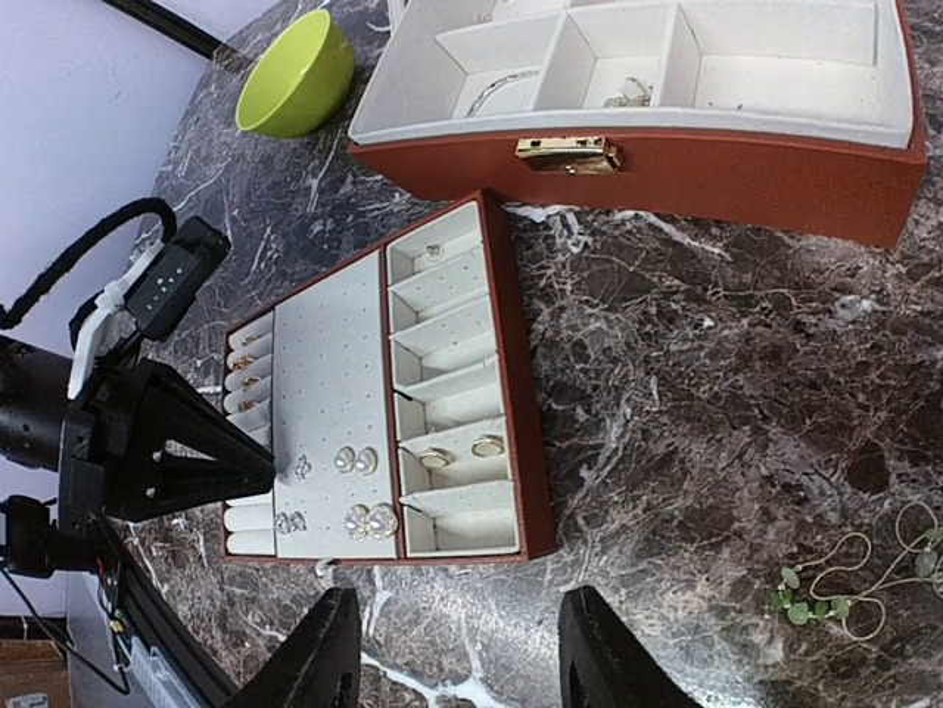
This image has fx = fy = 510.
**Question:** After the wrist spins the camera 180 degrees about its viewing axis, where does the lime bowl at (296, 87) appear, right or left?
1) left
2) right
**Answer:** 2

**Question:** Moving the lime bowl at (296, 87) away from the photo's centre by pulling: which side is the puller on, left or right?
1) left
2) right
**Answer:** 1

